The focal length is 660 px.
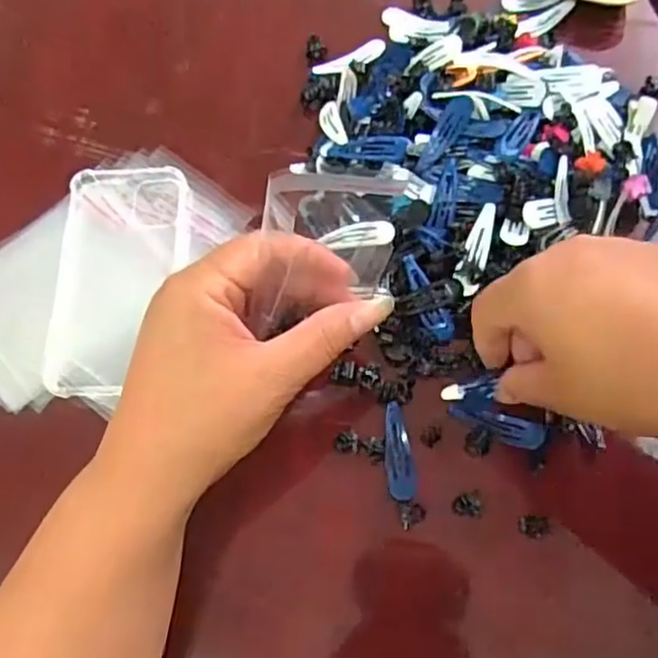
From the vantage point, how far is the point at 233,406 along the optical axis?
9.98 inches

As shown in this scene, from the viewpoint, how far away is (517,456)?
0.32 m

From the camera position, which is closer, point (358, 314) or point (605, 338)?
point (605, 338)

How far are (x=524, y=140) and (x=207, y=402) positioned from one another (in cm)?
21.7

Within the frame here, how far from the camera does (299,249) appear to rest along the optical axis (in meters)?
0.28

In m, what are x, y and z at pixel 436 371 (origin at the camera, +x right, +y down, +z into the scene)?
(0.055, 0.021, 0.337)

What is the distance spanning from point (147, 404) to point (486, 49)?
0.866 feet

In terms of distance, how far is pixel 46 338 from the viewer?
347mm

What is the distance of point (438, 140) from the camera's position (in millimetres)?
349

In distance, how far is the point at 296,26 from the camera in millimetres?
424

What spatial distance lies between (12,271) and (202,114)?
0.15 meters

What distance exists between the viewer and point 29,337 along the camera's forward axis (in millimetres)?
347

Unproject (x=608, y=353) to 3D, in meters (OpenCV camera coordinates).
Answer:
(0.098, 0.009, 0.232)

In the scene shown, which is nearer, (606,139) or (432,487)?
(432,487)

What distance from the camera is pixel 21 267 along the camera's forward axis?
0.36 meters

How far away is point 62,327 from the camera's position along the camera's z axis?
35.0 centimetres

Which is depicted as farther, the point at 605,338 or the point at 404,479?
the point at 404,479

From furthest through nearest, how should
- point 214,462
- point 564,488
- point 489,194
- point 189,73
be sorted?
point 189,73, point 489,194, point 564,488, point 214,462

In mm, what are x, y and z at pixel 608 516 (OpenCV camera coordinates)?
(129, 87, 305)

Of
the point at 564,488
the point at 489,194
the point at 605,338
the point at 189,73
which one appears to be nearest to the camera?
the point at 605,338

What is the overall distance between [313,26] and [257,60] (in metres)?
0.04

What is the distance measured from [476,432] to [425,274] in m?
0.08
